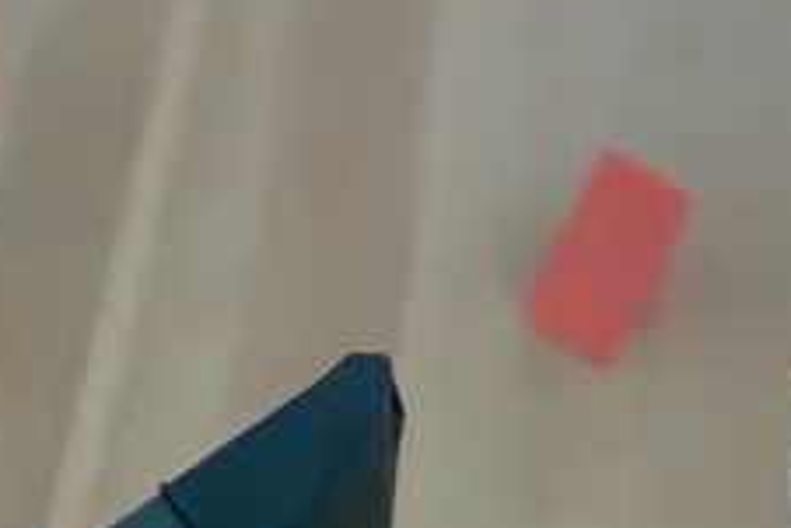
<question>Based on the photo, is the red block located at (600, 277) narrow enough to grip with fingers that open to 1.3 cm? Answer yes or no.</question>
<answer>no</answer>
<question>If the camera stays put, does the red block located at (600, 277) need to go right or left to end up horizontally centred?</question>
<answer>left</answer>
